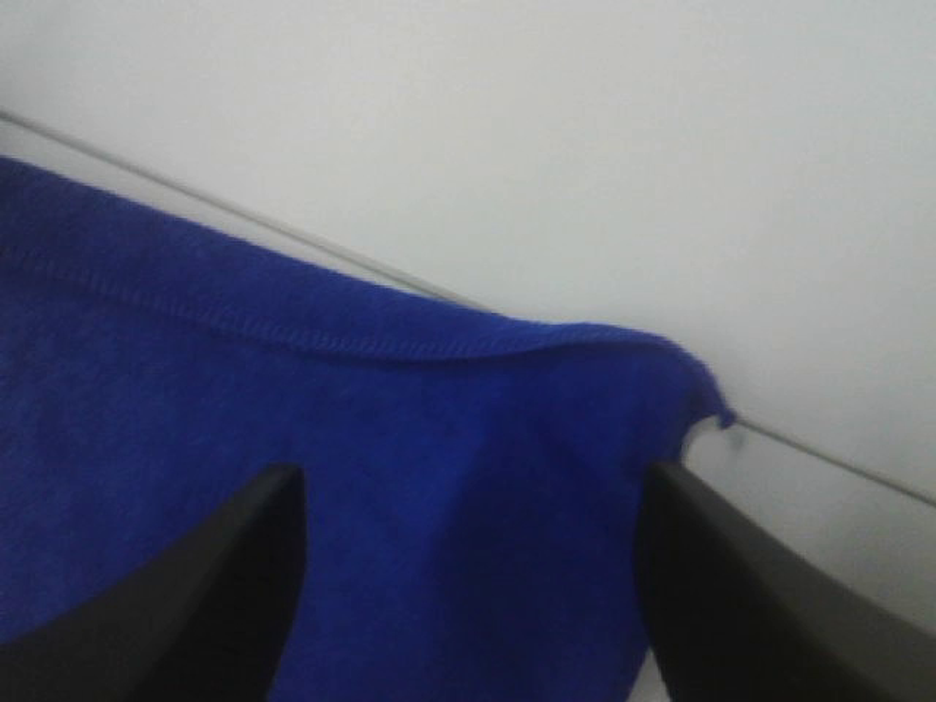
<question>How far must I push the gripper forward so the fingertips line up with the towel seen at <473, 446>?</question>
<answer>Estimated 6.2 cm.</answer>
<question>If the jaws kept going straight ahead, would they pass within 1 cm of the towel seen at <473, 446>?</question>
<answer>No.</answer>
